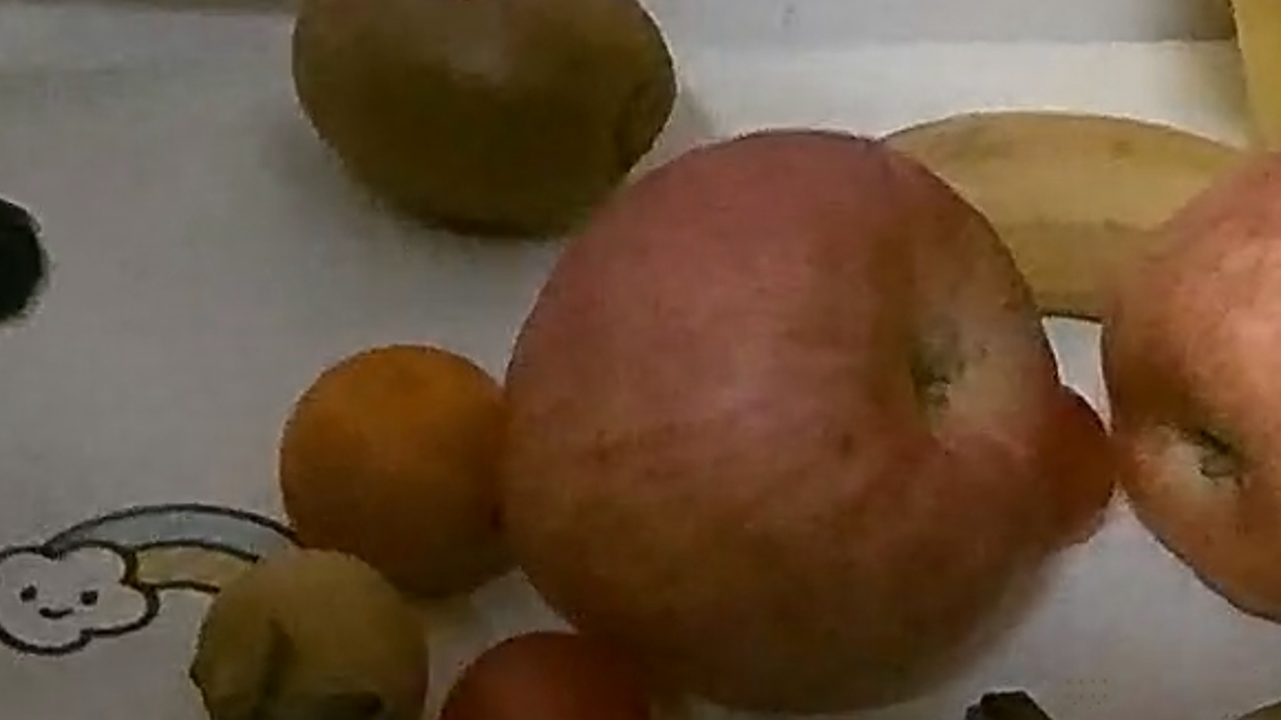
**Question:** As a shutter curtain closes across the frame starting from the left, which is hidden last, the brown kiwi seen at x=484, y=82 or the pinkish-red apple seen at x=791, y=420?
**Answer:** the pinkish-red apple

**Question:** After mirroring the image horizontally, which of the two has the smaller x coordinate, the pinkish-red apple seen at x=791, y=420 or the brown kiwi seen at x=484, y=82?
**Answer:** the pinkish-red apple

**Question:** Pulled directly away from the camera, would the pinkish-red apple seen at x=791, y=420 lead the way ahead of the brown kiwi seen at x=484, y=82?
**Answer:** no

